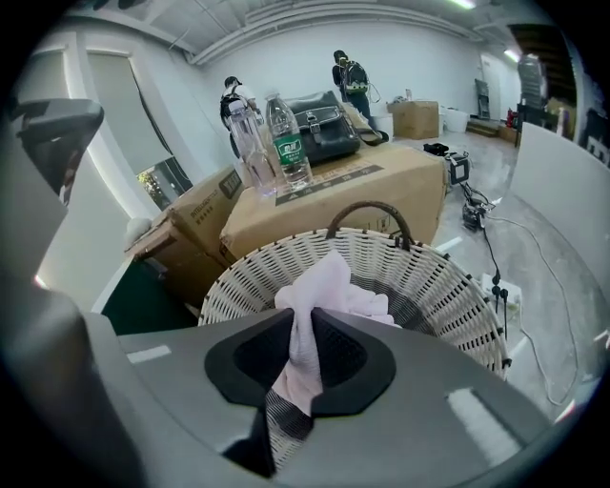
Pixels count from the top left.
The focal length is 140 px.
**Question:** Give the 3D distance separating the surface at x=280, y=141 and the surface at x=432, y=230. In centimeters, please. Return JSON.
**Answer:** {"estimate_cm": 44.1}

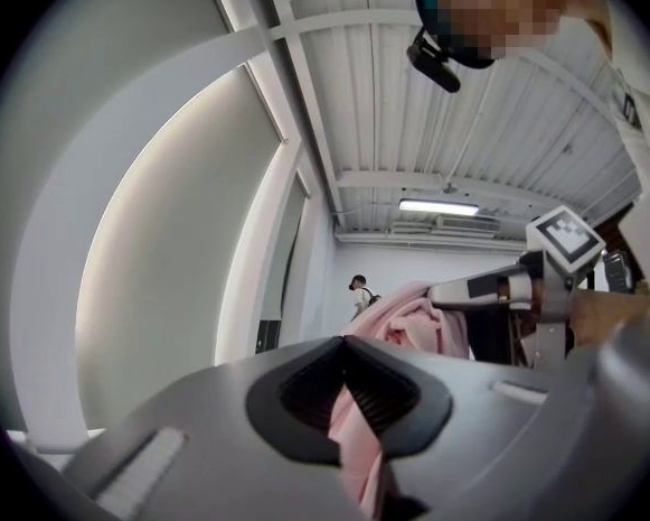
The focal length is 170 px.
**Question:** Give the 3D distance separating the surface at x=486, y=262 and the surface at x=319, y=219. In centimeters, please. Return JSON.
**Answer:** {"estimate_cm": 332.6}

